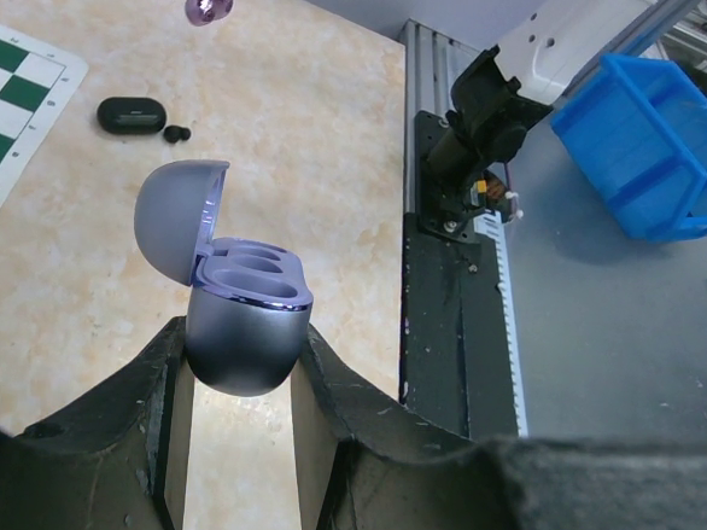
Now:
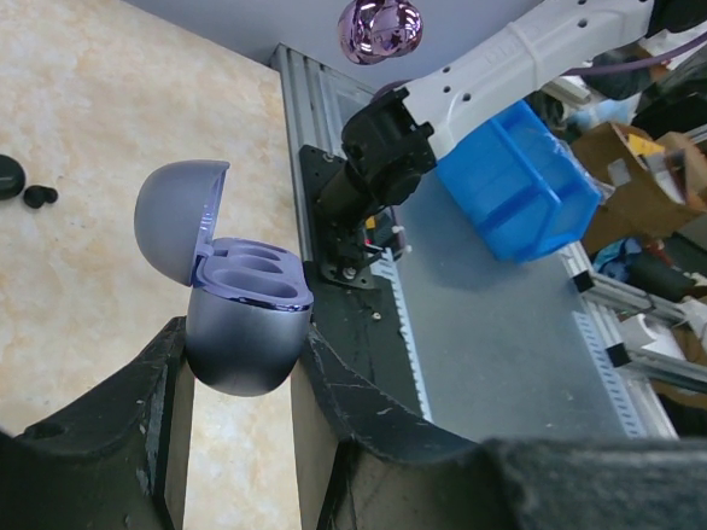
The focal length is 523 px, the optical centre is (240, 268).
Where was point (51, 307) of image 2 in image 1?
hidden
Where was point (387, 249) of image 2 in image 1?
[497, 212]
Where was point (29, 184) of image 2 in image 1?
[169, 123]
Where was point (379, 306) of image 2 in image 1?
[478, 259]
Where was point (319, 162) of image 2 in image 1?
[433, 127]
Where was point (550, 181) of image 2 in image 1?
[704, 157]
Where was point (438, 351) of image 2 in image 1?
[539, 312]
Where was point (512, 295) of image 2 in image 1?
[641, 274]
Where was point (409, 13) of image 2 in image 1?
moved
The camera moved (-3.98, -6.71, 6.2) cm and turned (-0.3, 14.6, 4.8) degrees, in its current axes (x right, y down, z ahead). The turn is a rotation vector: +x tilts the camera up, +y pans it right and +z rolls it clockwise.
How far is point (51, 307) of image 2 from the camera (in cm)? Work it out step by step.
In image 1: hidden, so can't triangulate
Depth by eye ≈ 38.6 cm
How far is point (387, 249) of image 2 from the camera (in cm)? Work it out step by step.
In image 1: (497, 212)
Lens distortion: small
Without the rotation = (497, 212) rotated by (0.3, -14.6, -4.8) degrees = (342, 200)
Shift in y = 200 − 249 = -49 px
Pixels from centre = 200 − 268 = -68 px
Depth = (focal length × move down − pixels from centre × move ahead) / shift = (523 × (-6.71) − (-68) × 6.2) / (-49) = (-3509.33 − (-421.6)) / (-49) = -3087.73 / (-49) = 63.0 cm
